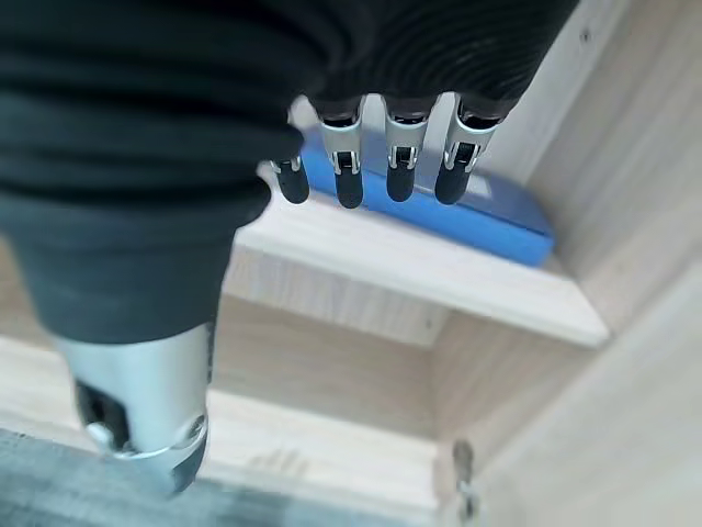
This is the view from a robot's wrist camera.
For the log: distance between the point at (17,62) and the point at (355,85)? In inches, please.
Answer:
2.3
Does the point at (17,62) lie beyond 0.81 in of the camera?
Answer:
Yep.
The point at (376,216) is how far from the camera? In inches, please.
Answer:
12.0
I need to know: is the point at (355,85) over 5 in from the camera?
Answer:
Nope.
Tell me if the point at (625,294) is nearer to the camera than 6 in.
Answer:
Nope.
